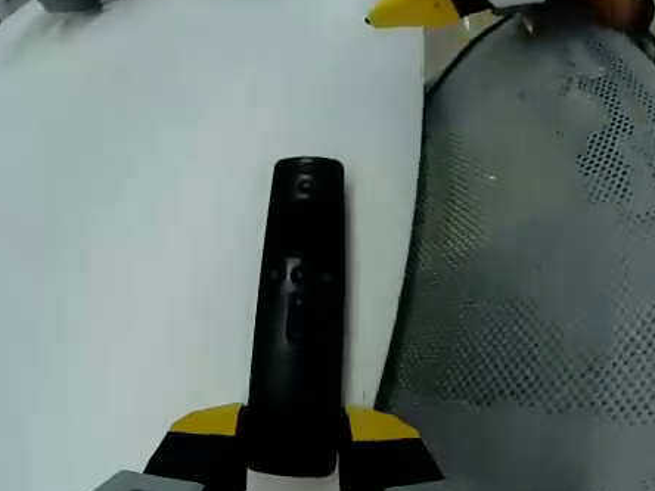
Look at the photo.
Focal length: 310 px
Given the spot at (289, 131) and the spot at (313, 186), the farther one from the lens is the spot at (289, 131).
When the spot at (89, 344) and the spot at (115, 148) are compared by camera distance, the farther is the spot at (115, 148).
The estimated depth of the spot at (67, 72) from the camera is 7.8 in.
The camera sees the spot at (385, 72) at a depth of 9.1 in.
